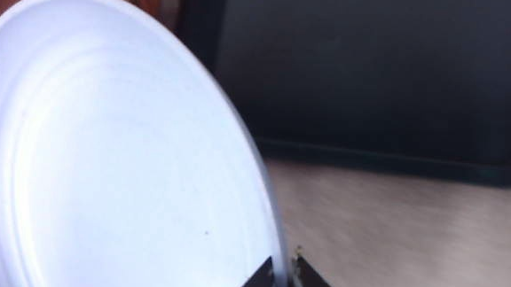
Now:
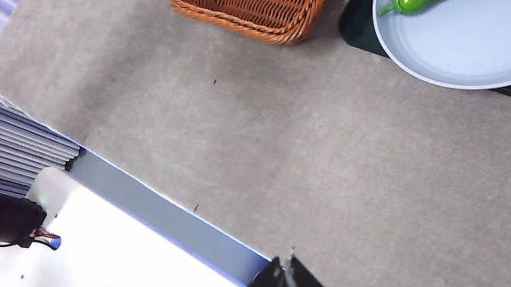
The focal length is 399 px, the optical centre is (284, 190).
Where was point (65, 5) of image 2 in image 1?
out of view
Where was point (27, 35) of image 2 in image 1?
out of view
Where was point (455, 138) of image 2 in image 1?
[345, 253]
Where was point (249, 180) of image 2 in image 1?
out of view
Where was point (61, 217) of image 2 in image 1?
out of view
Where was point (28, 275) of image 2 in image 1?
out of view
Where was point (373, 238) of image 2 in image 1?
out of view
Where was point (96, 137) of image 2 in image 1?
out of view
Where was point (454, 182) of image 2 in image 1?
out of view
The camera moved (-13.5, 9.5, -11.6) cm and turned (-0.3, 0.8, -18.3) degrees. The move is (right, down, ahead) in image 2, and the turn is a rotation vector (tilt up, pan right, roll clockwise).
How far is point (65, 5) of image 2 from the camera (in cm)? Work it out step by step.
Match in image 1: out of view, so can't triangulate
Depth by eye: about 65.6 cm
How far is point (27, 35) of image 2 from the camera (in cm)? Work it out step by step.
Match in image 1: out of view, so can't triangulate
Depth by eye: about 67.8 cm
